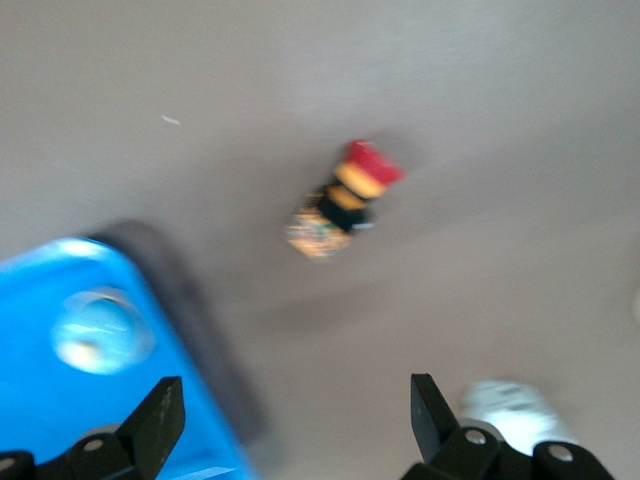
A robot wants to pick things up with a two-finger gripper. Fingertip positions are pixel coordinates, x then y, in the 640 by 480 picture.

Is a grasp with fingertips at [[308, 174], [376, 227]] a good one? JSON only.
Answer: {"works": true}

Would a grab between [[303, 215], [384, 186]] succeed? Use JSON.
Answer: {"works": false, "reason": "too_narrow"}

